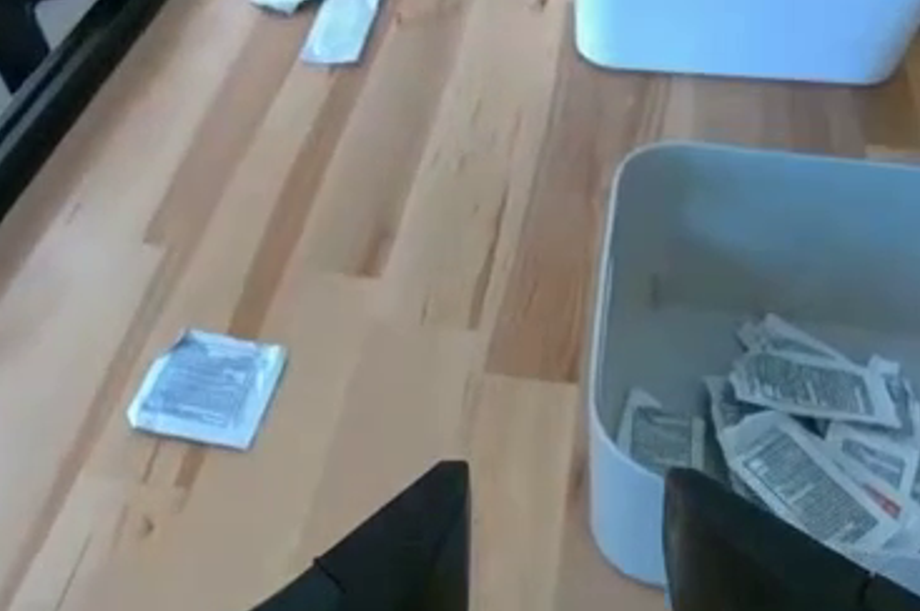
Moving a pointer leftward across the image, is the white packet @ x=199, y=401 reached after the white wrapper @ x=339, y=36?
yes
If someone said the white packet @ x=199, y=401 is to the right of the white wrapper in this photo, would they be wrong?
yes
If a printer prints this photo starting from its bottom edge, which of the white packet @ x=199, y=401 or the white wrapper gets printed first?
the white packet
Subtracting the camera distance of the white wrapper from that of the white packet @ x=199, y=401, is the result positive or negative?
negative
